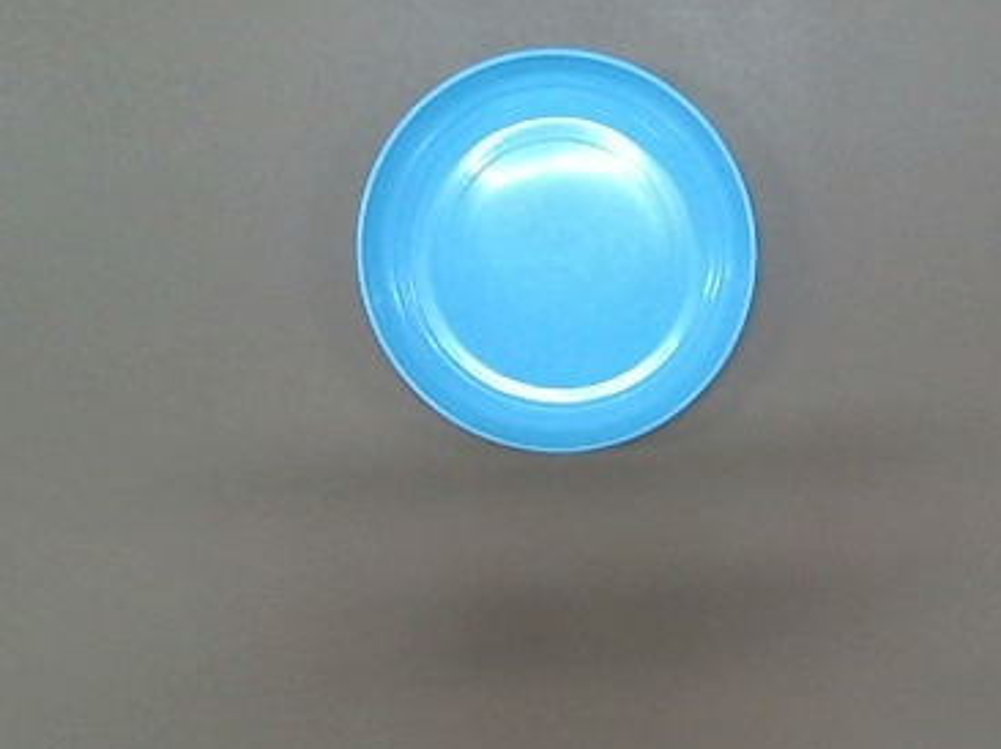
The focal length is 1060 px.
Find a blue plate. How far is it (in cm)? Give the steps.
Location: (553, 230)
Edges: (557, 50), (557, 452)
Span in pixels = 452 - 50 = 402 px
True span: about 19.7 cm
Distance from the camera = focal length * true span / span in pixels = 1060 * 19.7 / 402 = 51.9 cm
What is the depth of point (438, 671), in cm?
59.2
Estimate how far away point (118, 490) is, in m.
0.570
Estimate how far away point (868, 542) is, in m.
0.582
